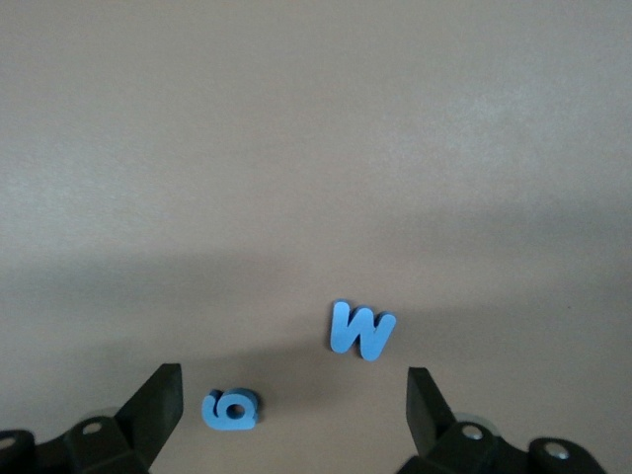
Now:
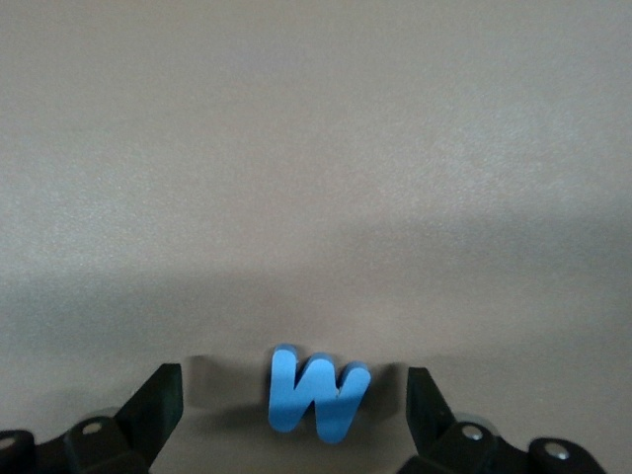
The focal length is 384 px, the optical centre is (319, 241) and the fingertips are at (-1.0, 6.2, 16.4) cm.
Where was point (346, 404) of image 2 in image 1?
[380, 337]
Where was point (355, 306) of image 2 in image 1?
[386, 275]
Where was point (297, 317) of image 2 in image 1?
[348, 281]
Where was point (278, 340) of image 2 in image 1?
[336, 295]
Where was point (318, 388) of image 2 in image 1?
[362, 327]
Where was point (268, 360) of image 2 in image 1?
[330, 308]
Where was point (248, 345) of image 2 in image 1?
[315, 298]
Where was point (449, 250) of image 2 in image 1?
[450, 240]
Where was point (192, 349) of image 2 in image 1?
[263, 302]
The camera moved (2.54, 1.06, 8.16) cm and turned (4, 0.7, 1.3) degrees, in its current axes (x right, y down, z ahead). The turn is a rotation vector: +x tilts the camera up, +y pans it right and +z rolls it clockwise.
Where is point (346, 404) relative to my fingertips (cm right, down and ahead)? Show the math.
Match in image 1: (380, 337)
Lens distortion: small
Without the rotation = (380, 337) rotated by (-4, -0.7, -1.3) degrees = (379, 364)
Disparity in y = 364 - 404 = -40 px
Pixels from centre = 364 - 241 = 123 px
Depth = (focal length * move down - pixels from centre * move ahead) / disparity = (384 * 1.06 - 123 * 8.16) / (-40) = (407.04 - 1003.68) / (-40) = -596.64 / (-40) = 14.9 cm
Right of the camera = (x - centre x) * depth / focal length = (346 - 319) * 14.9 / 384 = 1.0 cm
Down from the camera = (y - centre y) * depth / focal length = (404 - 241) * 14.9 / 384 = 6.3 cm
From the fingertips = (right, down, depth) - fingertips = (1.0, 6.3, 14.9) - (-1.0, 6.2, 16.4) = (2.0, 0.1, -1.5) cm
If I closed now, would that point be between the fingertips? maybe
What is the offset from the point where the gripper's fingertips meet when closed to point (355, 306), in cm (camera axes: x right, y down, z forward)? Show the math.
Match in image 1: (386, 275)
Lens distortion: small
Without the rotation = (386, 275) rotated by (-4, -0.7, -1.3) degrees = (383, 301)
Disparity in x = 383 - 355 = 28 px
Pixels from centre = 383 - 319 = 64 px
Depth = (focal length * move right - pixels from centre * move ahead) / disparity = (384 * 2.54 - 64 * 8.16) / 28 = (975.36 - 522.24) / 28 = 453.12 / 28 = 16.2 cm
Right of the camera = (x - centre x) * depth / focal length = (355 - 319) * 16.2 / 384 = 1.5 cm
Down from the camera = (y - centre y) * depth / focal length = (306 - 241) * 16.2 / 384 = 2.7 cm
From the fingertips = (right, down, depth) - fingertips = (1.5, 2.7, 16.2) - (-1.0, 6.2, 16.4) = (2.5, -3.5, -0.2) cm
If I closed now, would that point be between the fingertips? no
